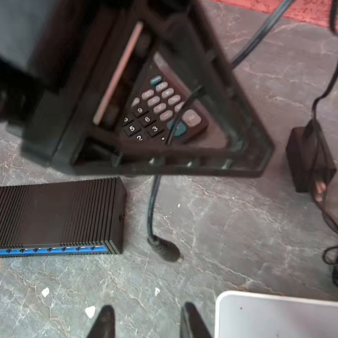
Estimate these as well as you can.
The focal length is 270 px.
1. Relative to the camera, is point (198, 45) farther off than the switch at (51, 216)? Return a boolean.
False
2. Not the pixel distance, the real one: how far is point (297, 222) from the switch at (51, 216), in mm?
My estimate is 230 mm.
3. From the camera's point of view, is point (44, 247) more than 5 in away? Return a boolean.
True
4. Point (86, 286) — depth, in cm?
Its depth is about 23.9 cm.
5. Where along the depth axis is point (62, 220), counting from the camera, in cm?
24.9 cm, roughly.
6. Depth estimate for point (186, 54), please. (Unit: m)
0.090 m.
